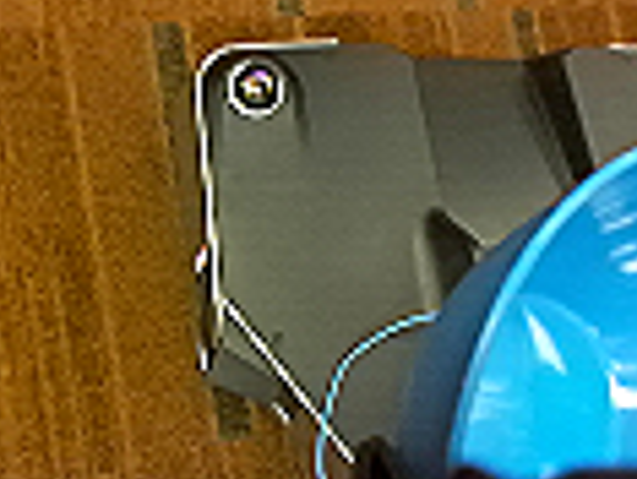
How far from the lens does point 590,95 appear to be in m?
0.577

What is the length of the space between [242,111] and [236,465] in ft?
1.687

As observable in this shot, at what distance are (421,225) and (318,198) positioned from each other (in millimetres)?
103

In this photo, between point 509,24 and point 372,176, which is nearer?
point 372,176

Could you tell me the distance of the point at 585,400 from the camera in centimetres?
17.7

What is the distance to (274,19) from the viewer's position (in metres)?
0.797

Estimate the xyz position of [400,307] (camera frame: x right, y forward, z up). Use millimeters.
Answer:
(74, 452, -62)

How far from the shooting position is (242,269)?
1.421 feet

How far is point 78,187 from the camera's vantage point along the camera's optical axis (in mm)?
691

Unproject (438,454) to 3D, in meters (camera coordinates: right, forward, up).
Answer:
(0.027, 0.112, -0.049)

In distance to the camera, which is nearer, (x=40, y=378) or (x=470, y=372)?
(x=470, y=372)

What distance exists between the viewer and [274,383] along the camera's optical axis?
43.1 centimetres

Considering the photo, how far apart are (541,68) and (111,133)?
58.1 centimetres

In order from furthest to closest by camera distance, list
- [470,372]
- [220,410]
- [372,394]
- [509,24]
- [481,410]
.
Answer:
[509,24]
[220,410]
[372,394]
[481,410]
[470,372]

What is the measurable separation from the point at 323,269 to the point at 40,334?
17.65 inches

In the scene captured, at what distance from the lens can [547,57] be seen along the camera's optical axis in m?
0.603

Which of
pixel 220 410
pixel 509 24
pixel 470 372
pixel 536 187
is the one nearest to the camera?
pixel 470 372

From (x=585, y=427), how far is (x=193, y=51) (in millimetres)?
735

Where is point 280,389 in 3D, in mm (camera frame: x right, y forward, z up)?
(-34, 432, -132)

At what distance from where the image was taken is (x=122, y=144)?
0.712 metres

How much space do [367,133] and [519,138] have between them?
0.209m

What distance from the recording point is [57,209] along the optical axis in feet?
2.232

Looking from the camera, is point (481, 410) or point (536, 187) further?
point (536, 187)
